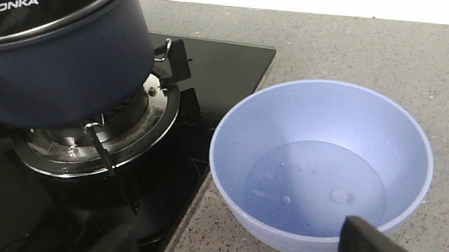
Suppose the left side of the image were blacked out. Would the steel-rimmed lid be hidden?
yes
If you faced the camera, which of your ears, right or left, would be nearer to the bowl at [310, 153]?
left
